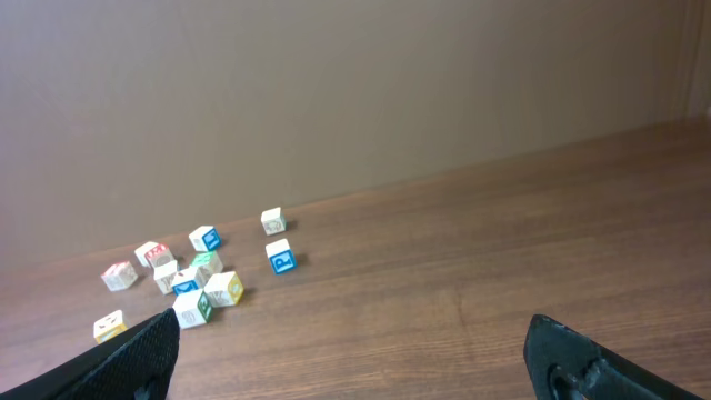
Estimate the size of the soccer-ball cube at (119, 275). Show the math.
Real span ≈ 4.1 cm
Opposite edges: (112, 265), (127, 287)
Apparent span = √((127 - 112)² + (287 - 265)²) = 27 px
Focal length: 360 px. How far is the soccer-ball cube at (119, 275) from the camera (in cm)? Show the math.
Depth = focal length × real span / apparent span = 360 × 4.1 / 27 = 54.7 cm
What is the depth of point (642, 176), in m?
0.465
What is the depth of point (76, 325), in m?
0.477
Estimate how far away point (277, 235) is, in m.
0.568
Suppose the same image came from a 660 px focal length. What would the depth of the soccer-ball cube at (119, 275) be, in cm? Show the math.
Depth = focal length × real span / apparent span = 660 × 4.1 / 27 = 100.2 cm
